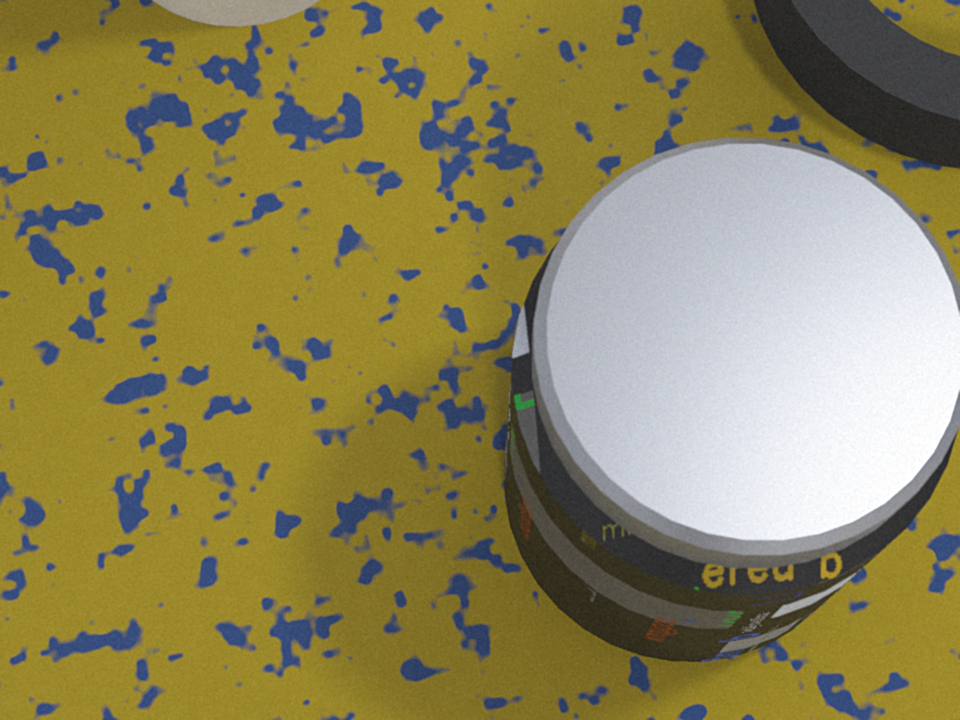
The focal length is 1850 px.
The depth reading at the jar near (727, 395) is 28.9 cm.
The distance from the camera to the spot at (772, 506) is 28.4 cm.
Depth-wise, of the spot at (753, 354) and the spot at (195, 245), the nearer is the spot at (753, 354).
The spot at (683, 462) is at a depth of 28.6 cm.
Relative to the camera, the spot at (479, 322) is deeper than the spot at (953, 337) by 11.3 cm.
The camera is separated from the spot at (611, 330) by 29.2 cm.
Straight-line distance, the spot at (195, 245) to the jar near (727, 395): 16.1 cm.
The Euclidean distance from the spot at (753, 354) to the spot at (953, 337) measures 3.2 cm.
